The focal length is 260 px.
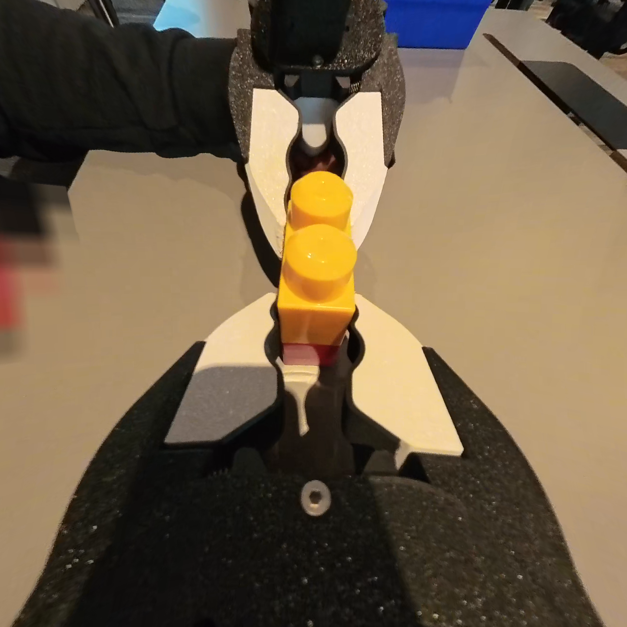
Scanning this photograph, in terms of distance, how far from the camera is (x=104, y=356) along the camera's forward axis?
166 millimetres

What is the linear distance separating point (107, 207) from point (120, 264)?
0.221 feet

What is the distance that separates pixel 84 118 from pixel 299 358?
296mm

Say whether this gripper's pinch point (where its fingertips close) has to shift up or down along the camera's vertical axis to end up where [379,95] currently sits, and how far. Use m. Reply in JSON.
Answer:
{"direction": "up", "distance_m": 0.112}

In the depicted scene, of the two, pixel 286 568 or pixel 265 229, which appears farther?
pixel 265 229

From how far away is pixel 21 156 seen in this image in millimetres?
262

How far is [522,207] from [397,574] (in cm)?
32.8

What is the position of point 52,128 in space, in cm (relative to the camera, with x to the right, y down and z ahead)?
(-23.9, -16.9, 24.1)

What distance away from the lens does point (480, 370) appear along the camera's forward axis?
177 mm

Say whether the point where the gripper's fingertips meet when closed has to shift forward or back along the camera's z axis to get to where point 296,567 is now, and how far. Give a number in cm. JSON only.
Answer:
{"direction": "back", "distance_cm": 10.2}

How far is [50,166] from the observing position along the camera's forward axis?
0.861ft

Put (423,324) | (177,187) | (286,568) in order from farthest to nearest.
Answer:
(177,187)
(423,324)
(286,568)

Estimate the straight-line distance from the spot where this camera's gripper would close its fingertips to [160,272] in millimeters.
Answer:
129

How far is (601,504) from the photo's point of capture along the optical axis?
144 millimetres

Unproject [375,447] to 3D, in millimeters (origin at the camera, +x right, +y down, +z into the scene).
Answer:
(16, 35, 69)

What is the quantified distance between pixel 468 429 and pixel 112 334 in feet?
0.66

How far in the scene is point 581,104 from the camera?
1.240ft

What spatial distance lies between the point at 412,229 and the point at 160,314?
216 millimetres

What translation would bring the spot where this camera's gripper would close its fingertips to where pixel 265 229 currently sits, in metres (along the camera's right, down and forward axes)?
(-0.028, -0.039, 0.011)

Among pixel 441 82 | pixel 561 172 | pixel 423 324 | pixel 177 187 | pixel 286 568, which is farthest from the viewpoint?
pixel 441 82

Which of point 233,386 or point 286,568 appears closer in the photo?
point 286,568

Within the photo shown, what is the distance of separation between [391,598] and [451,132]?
0.41 meters

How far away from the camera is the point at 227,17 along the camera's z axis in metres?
0.45

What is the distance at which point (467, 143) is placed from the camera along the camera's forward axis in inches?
12.22

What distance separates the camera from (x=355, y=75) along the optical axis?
0.488 feet

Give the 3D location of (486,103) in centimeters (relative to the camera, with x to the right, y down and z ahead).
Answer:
(23.7, -28.9, 36.2)

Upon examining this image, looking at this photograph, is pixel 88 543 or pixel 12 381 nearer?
pixel 88 543
